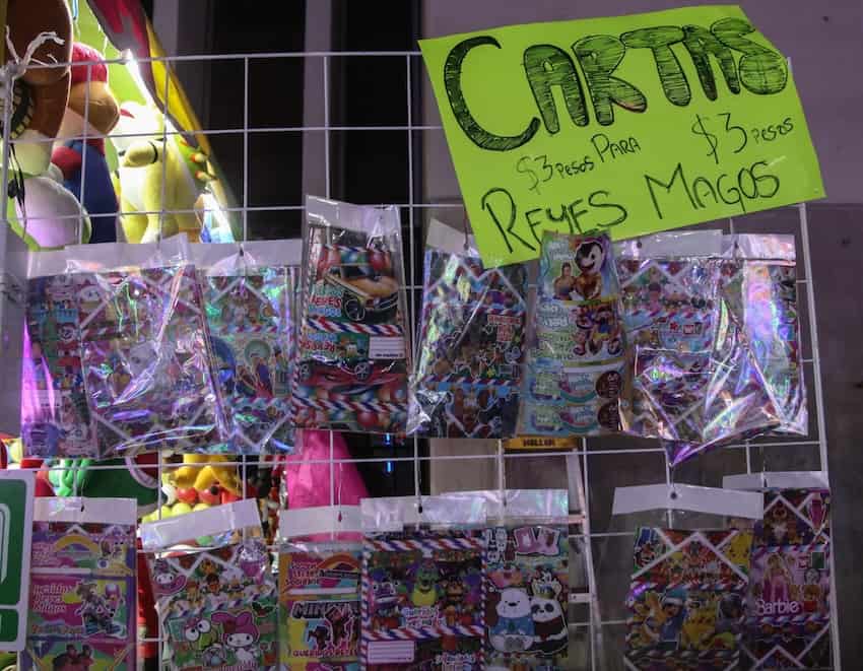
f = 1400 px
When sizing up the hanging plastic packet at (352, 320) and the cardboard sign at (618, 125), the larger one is the cardboard sign.
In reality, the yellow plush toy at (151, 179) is 0.2 m wide.
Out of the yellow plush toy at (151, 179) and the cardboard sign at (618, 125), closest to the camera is the cardboard sign.
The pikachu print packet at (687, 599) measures 0.2 m across.
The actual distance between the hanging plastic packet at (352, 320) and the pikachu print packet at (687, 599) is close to 0.6 m.
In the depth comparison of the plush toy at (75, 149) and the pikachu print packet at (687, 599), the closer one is the pikachu print packet.
